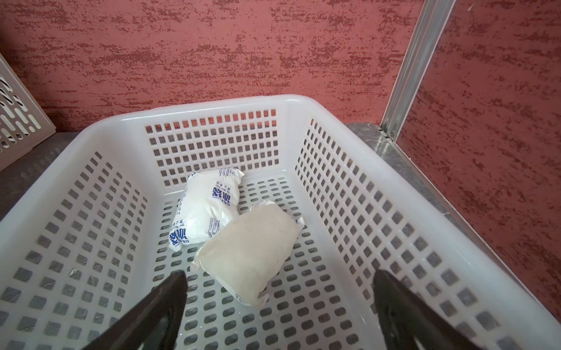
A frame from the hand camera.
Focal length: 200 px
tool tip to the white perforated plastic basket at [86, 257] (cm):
16.1
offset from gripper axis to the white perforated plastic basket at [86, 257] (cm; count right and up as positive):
-15.0, -3.7
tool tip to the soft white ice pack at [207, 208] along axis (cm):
11.4
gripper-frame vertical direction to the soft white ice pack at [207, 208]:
down
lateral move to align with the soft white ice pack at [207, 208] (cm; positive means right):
-7.8
